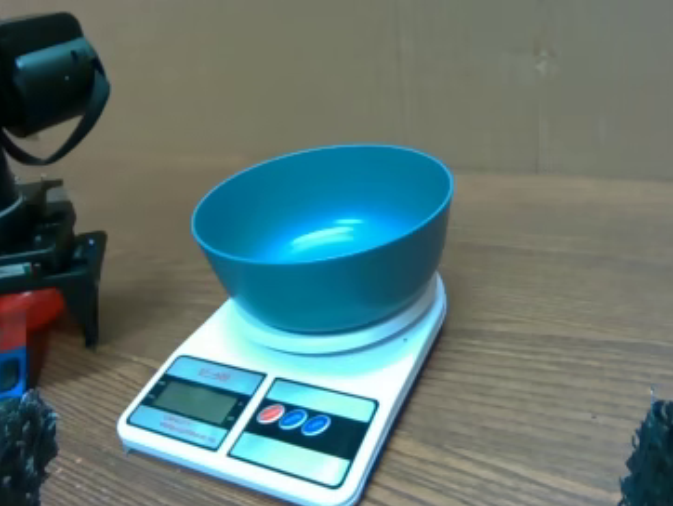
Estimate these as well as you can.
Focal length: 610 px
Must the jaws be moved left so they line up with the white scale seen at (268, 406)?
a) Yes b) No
a
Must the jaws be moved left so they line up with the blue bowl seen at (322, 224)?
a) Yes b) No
a
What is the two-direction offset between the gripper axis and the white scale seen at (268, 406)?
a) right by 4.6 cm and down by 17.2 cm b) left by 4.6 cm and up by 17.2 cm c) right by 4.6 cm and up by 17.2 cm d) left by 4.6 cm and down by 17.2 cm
d
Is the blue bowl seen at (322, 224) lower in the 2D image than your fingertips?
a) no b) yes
a
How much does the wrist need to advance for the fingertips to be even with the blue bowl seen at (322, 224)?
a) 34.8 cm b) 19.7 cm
a
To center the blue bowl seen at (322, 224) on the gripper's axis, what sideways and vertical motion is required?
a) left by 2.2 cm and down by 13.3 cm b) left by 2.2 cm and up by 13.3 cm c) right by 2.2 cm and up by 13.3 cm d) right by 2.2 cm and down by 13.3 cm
a
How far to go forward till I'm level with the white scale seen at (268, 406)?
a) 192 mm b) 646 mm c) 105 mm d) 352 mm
a
